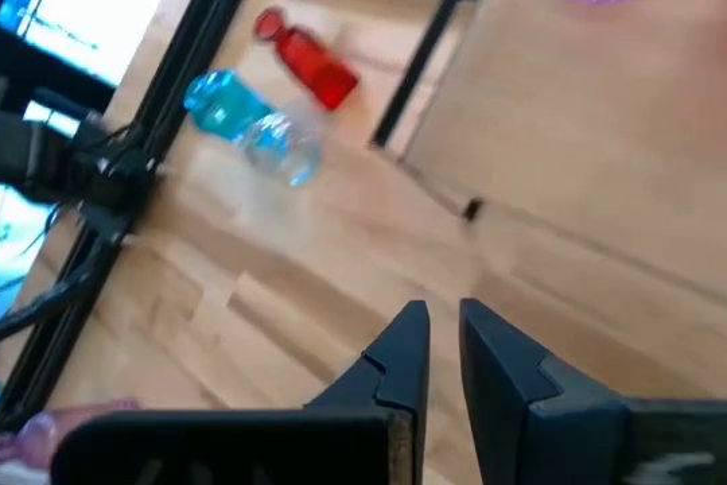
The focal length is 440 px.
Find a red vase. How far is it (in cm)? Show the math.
Position in the image: (306, 68)
Endpoints: (288, 70), (320, 41)
Apparent size = sqrt((320 - 288)**2 + (70 - 41)**2) = 43 px
Real size ~ 4.3 cm
Depth = focal length * real size / apparent size = 440 * 4.3 / 43 = 44.0 cm
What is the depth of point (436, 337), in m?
0.389
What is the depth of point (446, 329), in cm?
38.6
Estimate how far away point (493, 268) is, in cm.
37.9
